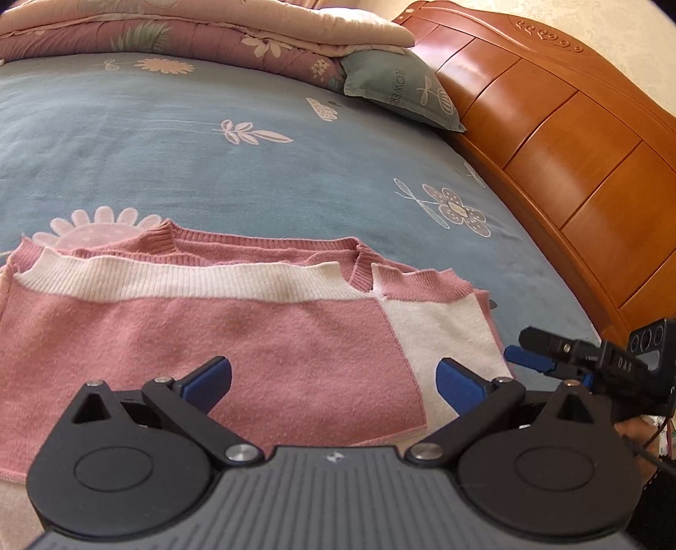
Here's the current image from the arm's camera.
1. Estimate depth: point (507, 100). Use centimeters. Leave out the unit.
77.0
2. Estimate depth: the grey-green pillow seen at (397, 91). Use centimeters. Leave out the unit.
76.8
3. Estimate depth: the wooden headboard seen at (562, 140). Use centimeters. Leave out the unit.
63.7
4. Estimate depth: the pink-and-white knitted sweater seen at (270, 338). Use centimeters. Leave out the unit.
20.0
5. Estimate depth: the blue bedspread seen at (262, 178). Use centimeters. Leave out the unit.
35.9
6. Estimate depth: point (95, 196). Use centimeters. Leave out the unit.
23.5
